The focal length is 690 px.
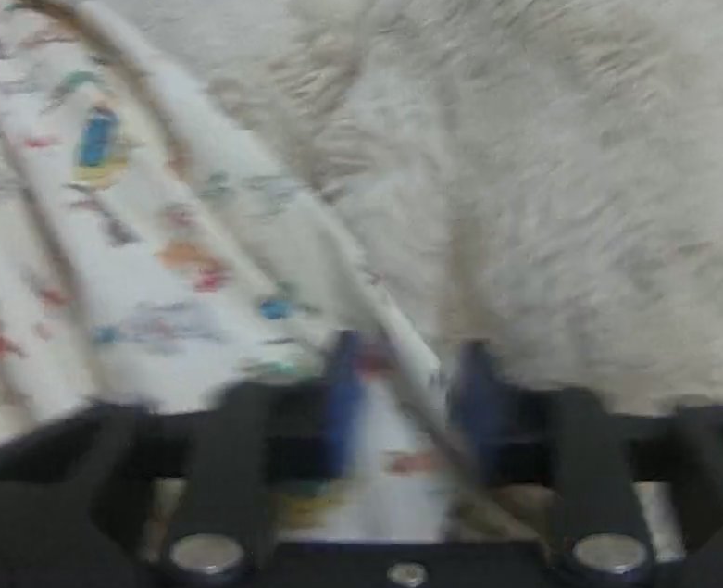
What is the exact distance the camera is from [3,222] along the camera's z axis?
175 millimetres

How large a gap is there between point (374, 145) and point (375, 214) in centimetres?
2.3

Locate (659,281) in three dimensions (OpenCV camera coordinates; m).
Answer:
(0.067, -0.002, 0.146)

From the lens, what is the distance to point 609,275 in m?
0.15

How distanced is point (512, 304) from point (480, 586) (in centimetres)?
10.3

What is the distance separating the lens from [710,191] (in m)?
0.16

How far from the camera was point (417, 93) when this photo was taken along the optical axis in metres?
0.19

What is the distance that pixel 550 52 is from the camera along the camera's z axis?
7.24 inches

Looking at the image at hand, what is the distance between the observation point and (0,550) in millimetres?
58

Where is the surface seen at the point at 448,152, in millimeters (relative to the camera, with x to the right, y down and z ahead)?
(23, -38, 179)

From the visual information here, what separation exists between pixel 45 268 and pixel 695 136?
6.99 inches

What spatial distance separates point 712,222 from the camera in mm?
152

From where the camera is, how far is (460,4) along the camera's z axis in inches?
8.03

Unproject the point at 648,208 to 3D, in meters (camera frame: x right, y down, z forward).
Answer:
(0.069, -0.019, 0.155)

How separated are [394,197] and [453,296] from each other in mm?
32

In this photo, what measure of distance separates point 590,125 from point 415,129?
0.05 metres

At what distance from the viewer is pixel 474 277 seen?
0.533 feet

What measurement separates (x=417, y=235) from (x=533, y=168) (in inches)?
1.33
